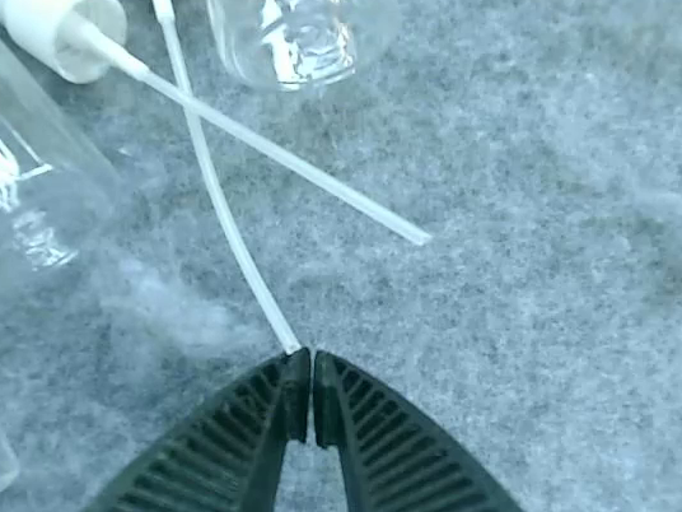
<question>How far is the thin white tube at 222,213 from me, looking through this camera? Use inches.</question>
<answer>5.7 inches.</answer>
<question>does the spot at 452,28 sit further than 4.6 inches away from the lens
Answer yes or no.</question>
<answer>Yes.</answer>
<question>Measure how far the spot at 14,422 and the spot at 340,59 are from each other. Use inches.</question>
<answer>4.8 inches.</answer>
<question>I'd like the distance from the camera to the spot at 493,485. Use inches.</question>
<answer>3.4 inches.</answer>
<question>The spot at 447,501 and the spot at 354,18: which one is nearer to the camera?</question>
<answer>The spot at 447,501.</answer>
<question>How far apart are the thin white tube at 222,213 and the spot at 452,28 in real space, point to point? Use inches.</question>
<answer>3.0 inches.</answer>
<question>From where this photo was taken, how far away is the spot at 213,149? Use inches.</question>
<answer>5.8 inches.</answer>
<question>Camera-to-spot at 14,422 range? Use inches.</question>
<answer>5.5 inches.</answer>
